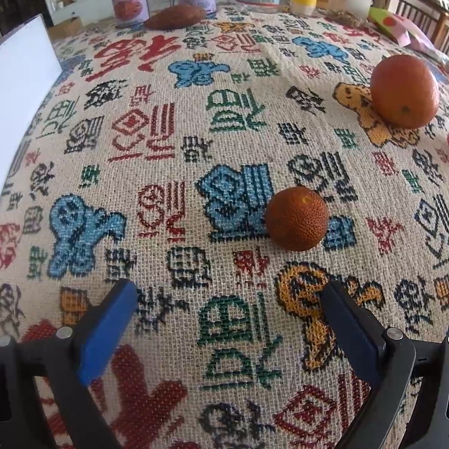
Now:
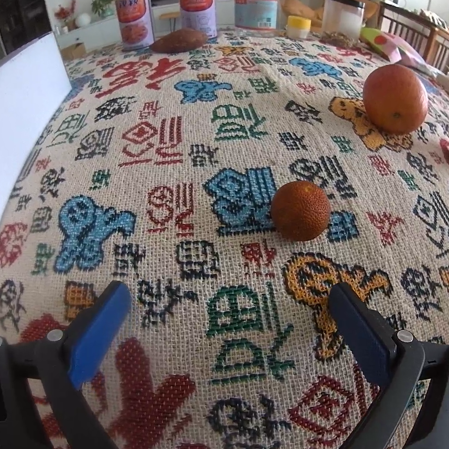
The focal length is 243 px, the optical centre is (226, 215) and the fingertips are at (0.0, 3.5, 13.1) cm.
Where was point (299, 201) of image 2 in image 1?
[295, 214]
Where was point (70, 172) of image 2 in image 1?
[59, 167]
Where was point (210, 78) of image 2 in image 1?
[206, 58]
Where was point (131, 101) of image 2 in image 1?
[122, 85]
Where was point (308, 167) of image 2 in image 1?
[308, 165]
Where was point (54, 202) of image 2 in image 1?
[44, 201]
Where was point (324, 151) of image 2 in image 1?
[326, 145]
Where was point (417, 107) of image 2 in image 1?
[428, 104]
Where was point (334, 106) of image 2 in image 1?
[339, 94]
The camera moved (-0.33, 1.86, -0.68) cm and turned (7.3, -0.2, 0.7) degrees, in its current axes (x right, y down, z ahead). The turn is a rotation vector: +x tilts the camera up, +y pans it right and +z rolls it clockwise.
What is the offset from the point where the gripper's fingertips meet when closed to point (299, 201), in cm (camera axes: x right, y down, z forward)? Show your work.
Match in image 1: (295, 214)
Lens distortion: small
With the camera's turn undone = (295, 214) rotated by (-7.3, 0.2, -0.7) degrees = (297, 244)
Disparity in y = 244 − 201 = 43 px
Pixels from centre = 244 − 215 = 29 px
Depth = (focal length × move down − pixels from centre × move ahead) / disparity = (243 × 1.86 − 29 × (-0.68)) / 43 = (451.98 − (-19.72)) / 43 = 471.7 / 43 = 11.0 cm
Right of the camera = (x − centre x) × depth / focal length = (299 − 226) × 11.0 / 243 = 3.3 cm
Down from the camera = (y − centre y) × depth / focal length = (201 − 215) × 11.0 / 243 = -0.6 cm
From the fingertips = (right, down, depth) − fingertips = (3.3, -0.6, 11.0) − (0.0, 3.5, 13.1) = (3.3, -4.1, -2.1) cm
Between the fingers? no
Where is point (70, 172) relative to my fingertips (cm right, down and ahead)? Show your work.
Match in image 1: (59, 167)
Lens distortion: significant, but it mostly cancels in the depth
With the camera's turn undone = (59, 167) rotated by (-7.3, 0.2, -0.7) degrees = (63, 201)
Disparity in y = 201 − 172 = 29 px
Pixels from centre = 201 − 215 = -14 px
Depth = (focal length × move down − pixels from centre × move ahead) / disparity = (243 × 1.86 − (-14) × (-0.68)) / 29 = (451.98 − 9.52) / 29 = 442.46 / 29 = 15.3 cm
Right of the camera ≈ -11.7 cm
Down from the camera ≈ -3.2 cm
From the fingertips = (right, down, depth) − fingertips = (-11.7, -3.2, 15.3) − (0.0, 3.5, 13.1) = (-11.7, -6.7, 2.2) cm
Between the fingers? no
